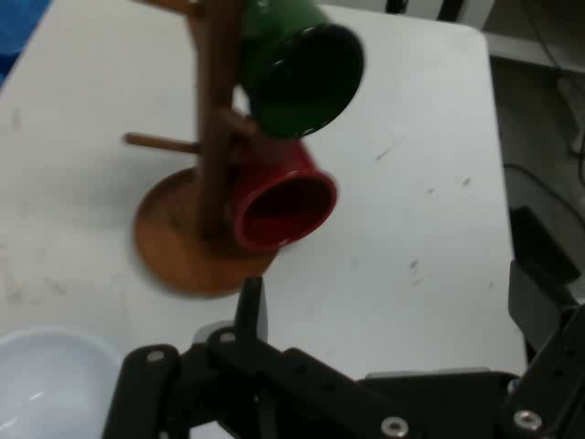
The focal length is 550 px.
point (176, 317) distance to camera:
509 millimeters
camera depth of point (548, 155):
1399 millimeters
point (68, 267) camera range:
523 millimeters
